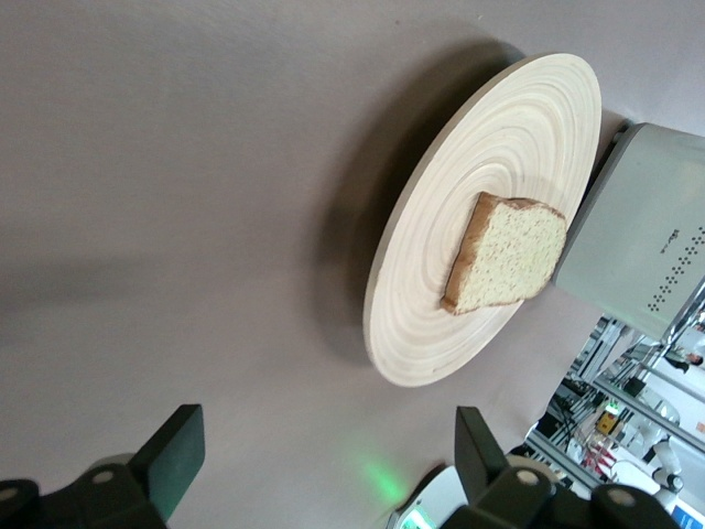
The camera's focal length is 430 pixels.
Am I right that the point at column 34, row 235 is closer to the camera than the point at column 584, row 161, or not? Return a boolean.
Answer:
true
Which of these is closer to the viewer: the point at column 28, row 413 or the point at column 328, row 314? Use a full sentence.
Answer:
In this photo, of the point at column 28, row 413 and the point at column 328, row 314, the one closer to the camera is the point at column 28, row 413.
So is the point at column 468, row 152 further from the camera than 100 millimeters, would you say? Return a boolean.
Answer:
true
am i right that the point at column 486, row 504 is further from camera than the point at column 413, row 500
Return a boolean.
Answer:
false
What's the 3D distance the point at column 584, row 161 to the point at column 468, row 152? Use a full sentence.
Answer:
A string stretched from the point at column 584, row 161 to the point at column 468, row 152 would measure 172 millimeters.
